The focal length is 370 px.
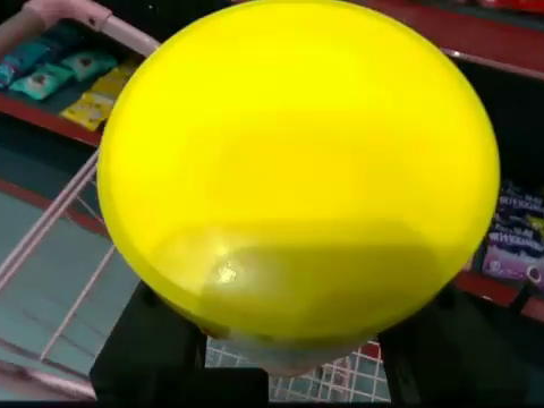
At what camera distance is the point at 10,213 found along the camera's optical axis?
1301mm

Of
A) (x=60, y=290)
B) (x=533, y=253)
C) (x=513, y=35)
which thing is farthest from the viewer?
(x=60, y=290)

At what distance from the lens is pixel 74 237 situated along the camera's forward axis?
123.9cm

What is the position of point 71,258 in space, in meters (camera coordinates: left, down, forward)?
(0.667, 0.184, 1.196)

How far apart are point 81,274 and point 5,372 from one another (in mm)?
941

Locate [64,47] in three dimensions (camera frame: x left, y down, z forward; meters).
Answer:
(0.575, -0.434, 0.996)

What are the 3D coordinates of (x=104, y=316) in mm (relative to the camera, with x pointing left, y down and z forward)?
(512, 347, 1100)

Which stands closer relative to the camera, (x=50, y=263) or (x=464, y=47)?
(x=464, y=47)

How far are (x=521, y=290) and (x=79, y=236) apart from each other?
48.75 inches

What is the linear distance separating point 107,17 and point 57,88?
0.59m

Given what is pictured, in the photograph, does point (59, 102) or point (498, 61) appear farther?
point (59, 102)

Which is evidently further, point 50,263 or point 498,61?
point 50,263

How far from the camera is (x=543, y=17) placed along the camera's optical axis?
0.38 m

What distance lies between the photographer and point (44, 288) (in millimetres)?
1144

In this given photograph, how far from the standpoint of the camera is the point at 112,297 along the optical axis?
1.13 meters

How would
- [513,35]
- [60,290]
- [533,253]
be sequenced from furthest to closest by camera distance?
[60,290] → [533,253] → [513,35]

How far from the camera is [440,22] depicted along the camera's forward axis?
395 mm

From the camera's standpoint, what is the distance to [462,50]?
1.282ft

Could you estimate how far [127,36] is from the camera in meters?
0.46

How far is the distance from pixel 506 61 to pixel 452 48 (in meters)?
0.05

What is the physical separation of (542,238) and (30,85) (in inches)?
47.14

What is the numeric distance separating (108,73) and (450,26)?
33.62 inches

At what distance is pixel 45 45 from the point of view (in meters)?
0.99
